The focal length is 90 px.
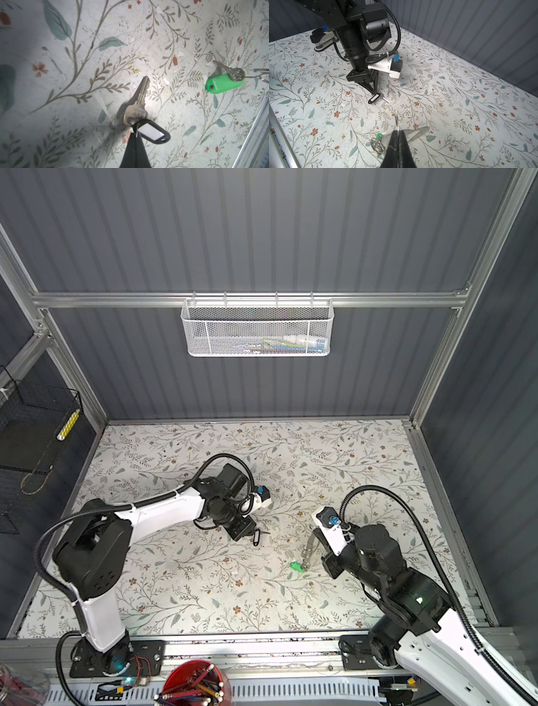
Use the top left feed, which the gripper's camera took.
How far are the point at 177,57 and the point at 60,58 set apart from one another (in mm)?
123

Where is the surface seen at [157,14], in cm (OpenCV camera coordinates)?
(2.5, -7.1, 10.3)

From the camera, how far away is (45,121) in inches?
3.24

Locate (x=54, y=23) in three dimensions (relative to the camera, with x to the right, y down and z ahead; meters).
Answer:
(-0.065, -0.046, 0.077)

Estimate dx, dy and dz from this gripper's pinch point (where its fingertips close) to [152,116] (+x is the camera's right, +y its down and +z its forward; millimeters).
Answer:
(23, -14, 22)

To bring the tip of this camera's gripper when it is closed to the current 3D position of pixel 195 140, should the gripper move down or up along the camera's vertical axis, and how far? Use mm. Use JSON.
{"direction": "down", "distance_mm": 30}

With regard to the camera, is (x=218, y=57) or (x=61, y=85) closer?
(x=61, y=85)

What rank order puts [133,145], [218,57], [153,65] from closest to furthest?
[133,145]
[153,65]
[218,57]

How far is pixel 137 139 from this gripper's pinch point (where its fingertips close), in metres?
0.014

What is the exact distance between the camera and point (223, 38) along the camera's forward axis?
0.456 ft

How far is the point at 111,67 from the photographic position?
0.094m

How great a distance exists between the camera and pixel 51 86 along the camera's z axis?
0.265ft

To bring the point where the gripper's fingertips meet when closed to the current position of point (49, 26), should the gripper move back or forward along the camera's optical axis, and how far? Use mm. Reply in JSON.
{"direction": "back", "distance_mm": 18}

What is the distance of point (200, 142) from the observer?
0.489 ft

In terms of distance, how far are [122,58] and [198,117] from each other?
0.137 m

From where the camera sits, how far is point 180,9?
0.365 ft

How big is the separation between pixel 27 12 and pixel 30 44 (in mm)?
22

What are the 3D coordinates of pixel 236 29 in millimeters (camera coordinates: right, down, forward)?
(156, -78, 145)

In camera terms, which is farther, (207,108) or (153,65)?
(207,108)

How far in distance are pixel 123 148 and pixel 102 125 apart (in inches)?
1.42

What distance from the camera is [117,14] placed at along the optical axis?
9.1cm

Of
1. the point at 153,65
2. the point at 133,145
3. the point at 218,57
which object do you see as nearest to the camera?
the point at 133,145

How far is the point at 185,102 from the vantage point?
0.130 metres

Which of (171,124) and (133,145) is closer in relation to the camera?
(133,145)

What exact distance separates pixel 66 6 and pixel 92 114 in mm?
90

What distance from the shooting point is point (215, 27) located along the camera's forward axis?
13.1 centimetres

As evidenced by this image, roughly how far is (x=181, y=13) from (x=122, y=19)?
73mm
